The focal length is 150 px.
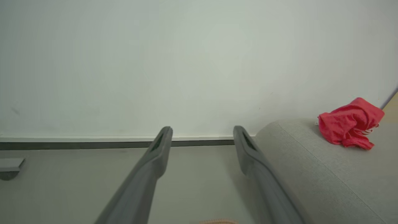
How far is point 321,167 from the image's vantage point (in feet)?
1.32

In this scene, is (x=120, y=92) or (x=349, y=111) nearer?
(x=349, y=111)

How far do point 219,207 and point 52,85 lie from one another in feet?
2.43

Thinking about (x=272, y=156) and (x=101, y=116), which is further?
(x=101, y=116)

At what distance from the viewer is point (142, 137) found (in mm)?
711

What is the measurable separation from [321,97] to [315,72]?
21.5cm

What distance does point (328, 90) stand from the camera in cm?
88.9

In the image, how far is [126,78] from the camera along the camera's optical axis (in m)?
0.55

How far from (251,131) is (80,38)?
0.88m

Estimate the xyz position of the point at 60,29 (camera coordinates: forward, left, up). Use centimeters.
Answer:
(42.5, 41.0, 26.5)

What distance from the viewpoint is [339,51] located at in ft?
2.46

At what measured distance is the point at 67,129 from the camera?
0.59 metres

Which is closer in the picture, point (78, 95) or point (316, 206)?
point (316, 206)

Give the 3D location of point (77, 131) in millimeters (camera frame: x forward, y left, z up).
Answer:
(610, 501, -51)

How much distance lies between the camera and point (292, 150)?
0.47m

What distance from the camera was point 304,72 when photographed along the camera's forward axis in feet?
2.52

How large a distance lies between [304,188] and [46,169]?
2.897 feet

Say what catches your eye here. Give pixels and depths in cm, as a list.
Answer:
- red garment (348, 125): 42.7 cm
